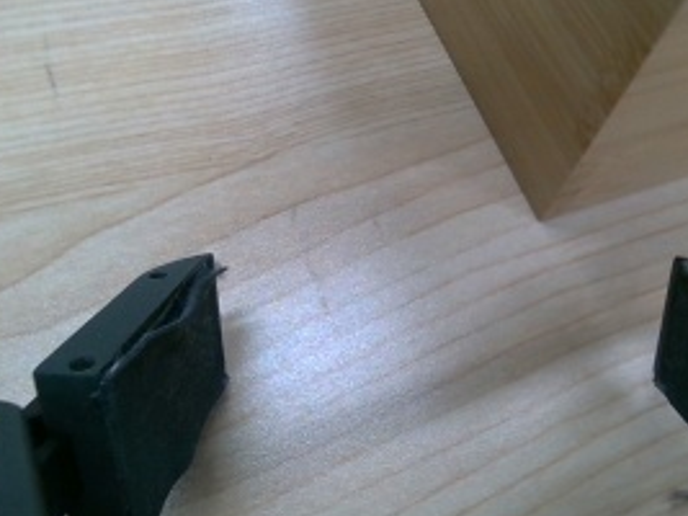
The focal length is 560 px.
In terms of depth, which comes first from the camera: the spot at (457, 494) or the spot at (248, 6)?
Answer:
It's the spot at (457, 494).
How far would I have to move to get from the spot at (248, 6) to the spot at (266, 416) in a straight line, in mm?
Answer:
They're about 100 mm apart.
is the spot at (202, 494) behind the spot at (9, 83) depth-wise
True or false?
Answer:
False
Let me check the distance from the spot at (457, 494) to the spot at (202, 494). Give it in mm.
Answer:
Around 43 mm, point to point.
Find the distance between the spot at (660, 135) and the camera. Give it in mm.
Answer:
98 mm, roughly.
